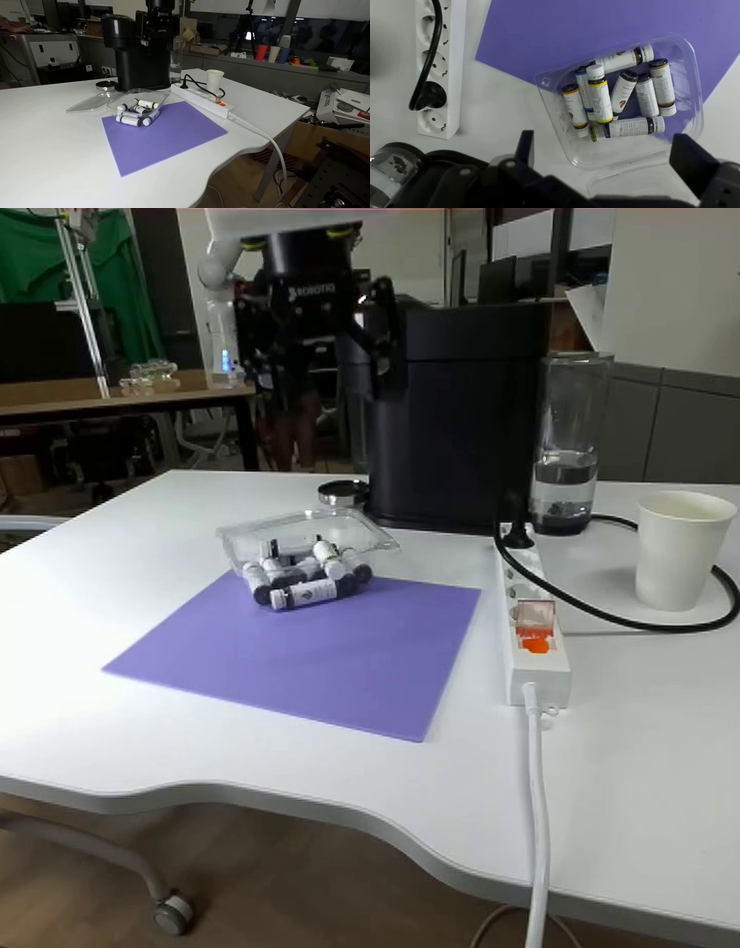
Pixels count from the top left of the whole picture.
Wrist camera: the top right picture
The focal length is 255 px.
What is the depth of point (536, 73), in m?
0.366
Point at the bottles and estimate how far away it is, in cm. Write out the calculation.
Pixel: (600, 100)
Edge pixels: (593, 65), (605, 123)
Size in pixels = √((605 - 593)² + (123 - 65)²) = 59 px
Physical size ≈ 7.9 cm
Depth = focal length × physical size / size in pixels = 255 × 7.9 / 59 = 34.1 cm
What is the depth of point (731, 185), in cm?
9.5
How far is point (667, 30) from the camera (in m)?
0.331
